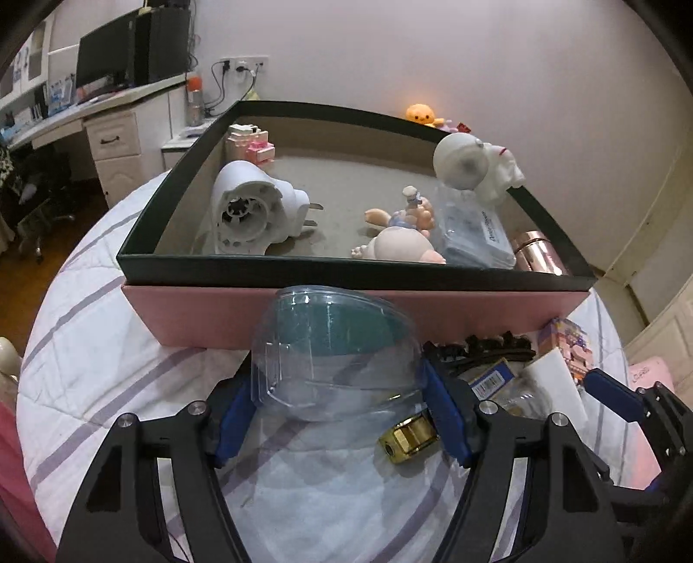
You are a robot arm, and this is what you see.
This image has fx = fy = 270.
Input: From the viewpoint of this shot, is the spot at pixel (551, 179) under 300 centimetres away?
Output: Yes.
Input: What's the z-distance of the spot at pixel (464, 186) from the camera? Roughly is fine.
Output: 17 centimetres.
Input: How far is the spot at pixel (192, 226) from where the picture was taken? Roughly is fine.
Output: 14 centimetres.
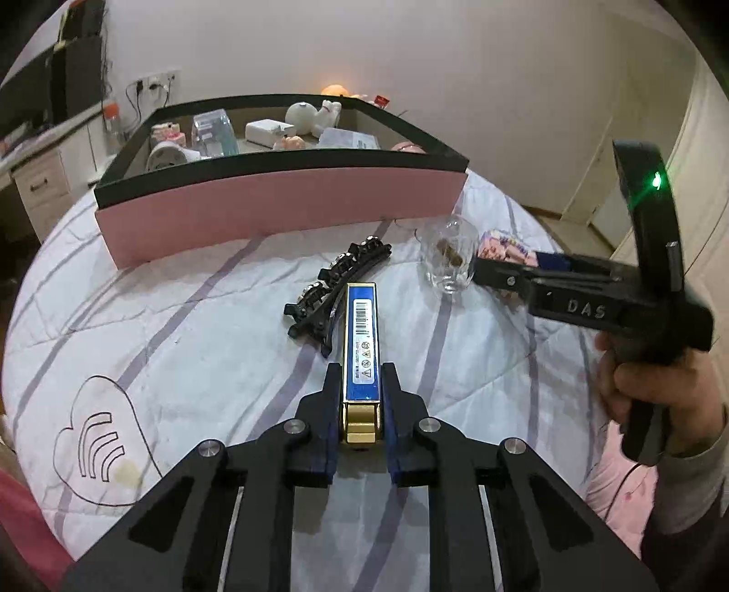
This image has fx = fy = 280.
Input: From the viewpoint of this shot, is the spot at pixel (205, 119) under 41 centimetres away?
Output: Yes.
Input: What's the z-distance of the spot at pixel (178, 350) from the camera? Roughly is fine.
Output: 11 centimetres.
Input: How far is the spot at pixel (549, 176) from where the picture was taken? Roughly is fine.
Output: 194 centimetres.
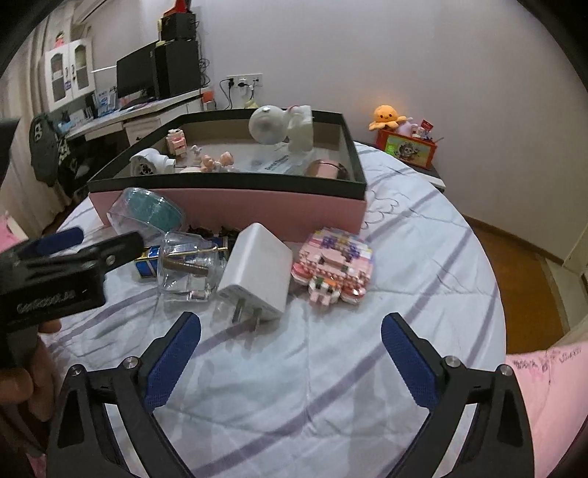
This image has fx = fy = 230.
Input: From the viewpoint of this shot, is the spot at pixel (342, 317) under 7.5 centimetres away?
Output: No.
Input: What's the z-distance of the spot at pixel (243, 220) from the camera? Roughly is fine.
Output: 18 centimetres.
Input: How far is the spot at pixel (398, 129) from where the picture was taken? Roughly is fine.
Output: 96 centimetres.
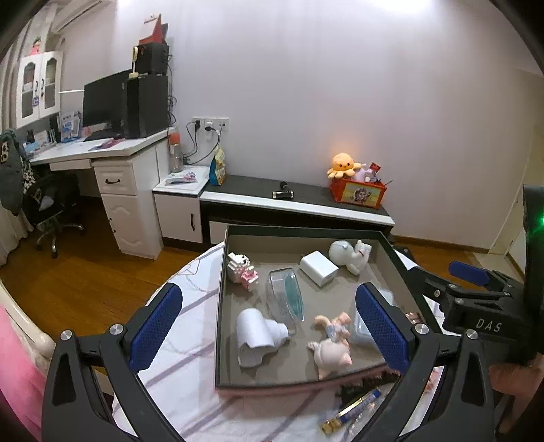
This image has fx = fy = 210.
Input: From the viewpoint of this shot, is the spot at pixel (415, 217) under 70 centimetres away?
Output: No.
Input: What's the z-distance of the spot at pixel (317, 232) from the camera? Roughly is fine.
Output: 34 centimetres.
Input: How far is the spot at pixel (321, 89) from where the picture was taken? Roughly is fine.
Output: 106 centimetres.
